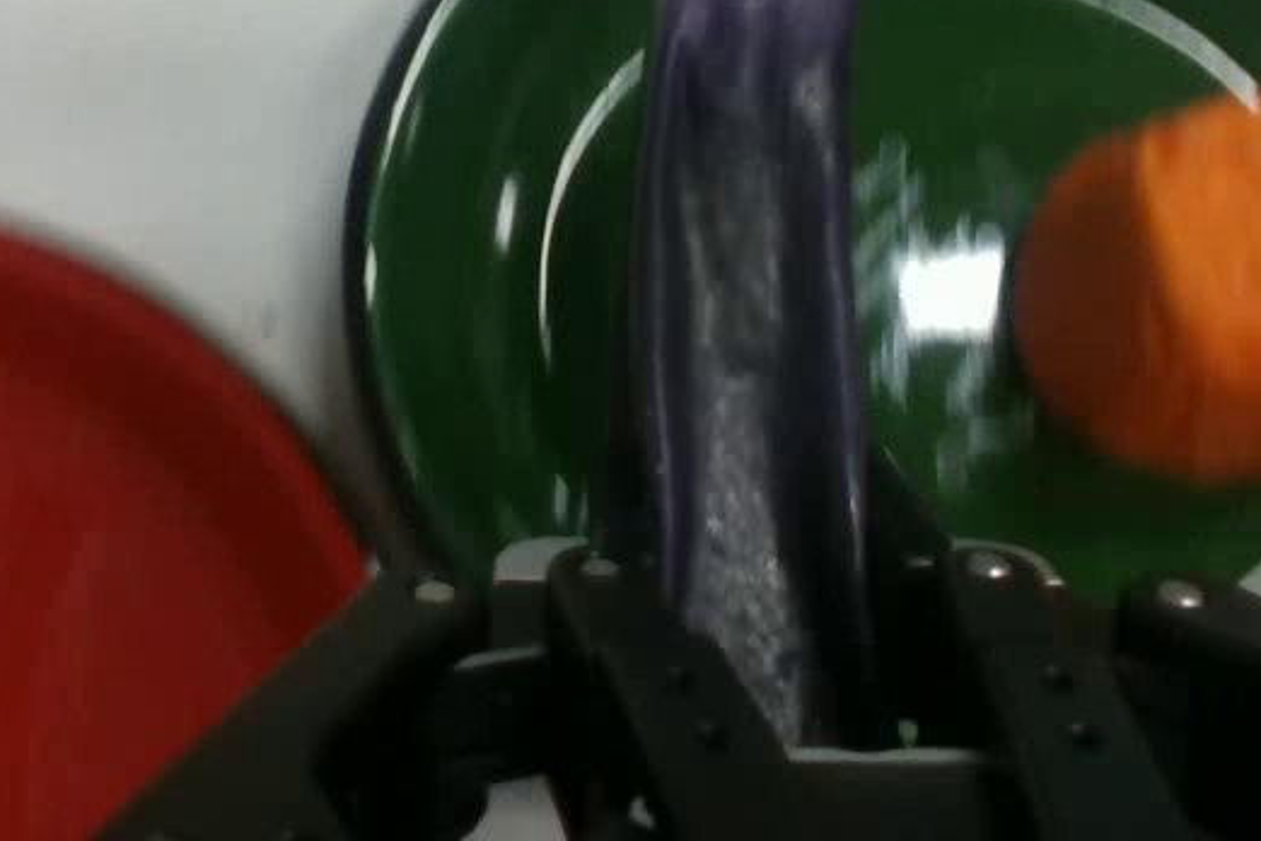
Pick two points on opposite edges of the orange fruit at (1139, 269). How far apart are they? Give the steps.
Physical span ≈ 6.0 cm
Edge pixels: (1139, 126), (1139, 465)
Span in pixels = 465 − 126 = 339 px
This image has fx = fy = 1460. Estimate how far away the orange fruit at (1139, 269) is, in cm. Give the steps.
Distance = focal length × physical span ÷ span in pixels = 1460 × 6.0 ÷ 339 = 25.8 cm
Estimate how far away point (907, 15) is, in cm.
31.0
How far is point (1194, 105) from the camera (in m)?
0.299
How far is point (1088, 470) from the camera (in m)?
0.274
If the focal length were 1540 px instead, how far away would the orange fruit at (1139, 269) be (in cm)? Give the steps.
Distance = focal length × physical span ÷ span in pixels = 1540 × 6.0 ÷ 339 = 27.3 cm
